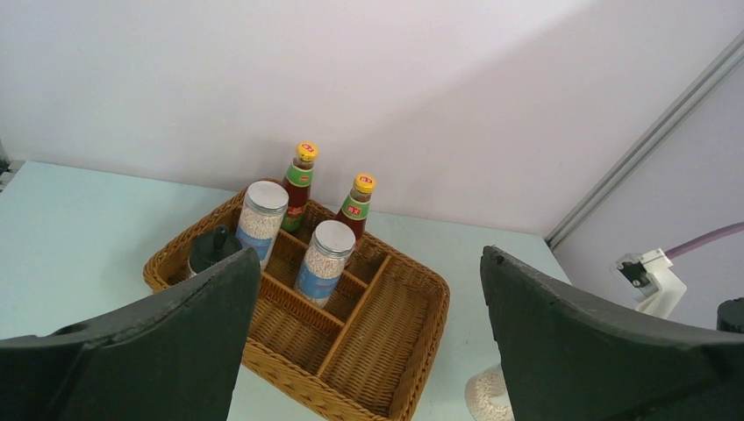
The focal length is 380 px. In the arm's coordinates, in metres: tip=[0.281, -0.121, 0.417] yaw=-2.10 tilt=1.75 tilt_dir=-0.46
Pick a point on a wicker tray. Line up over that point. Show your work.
Wicker tray: at (345, 355)
Going straight down, the gripper lands: below the image
Gap right in the image: about 0.105 m
Gap up in the image: about 0.190 m
Image right, in the arm's axes = (cos(yaw), sin(yaw)) = (cos(-2.10), sin(-2.10)) = (-0.505, -0.863)
Image up, in the arm's axes = (-sin(yaw), cos(yaw)) = (0.863, -0.505)
Move = gap right * image right + gap up * image up = 0.105 * (-0.505, -0.863) + 0.190 * (0.863, -0.505) = (0.111, -0.187) m
New position = tip + move = (0.281, -0.121) + (0.111, -0.187) = (0.392, -0.308) m
Distance to move = sqrt(0.111^2 + (-0.187)^2) = 0.217 m
Lined up to begin with (within 0.02 m)? 0.217 >= 0.02, so no
